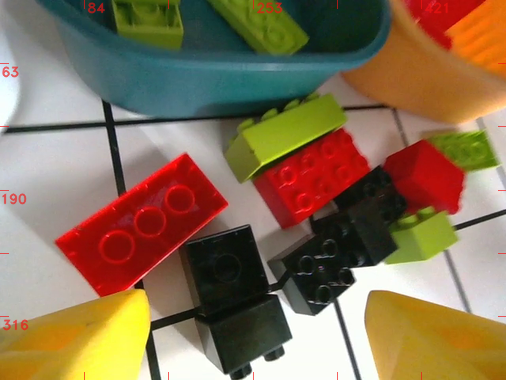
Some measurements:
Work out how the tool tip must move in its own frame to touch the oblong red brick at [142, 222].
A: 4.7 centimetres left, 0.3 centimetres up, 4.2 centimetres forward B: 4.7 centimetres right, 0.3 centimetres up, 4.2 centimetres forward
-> A: 4.7 centimetres left, 0.3 centimetres up, 4.2 centimetres forward
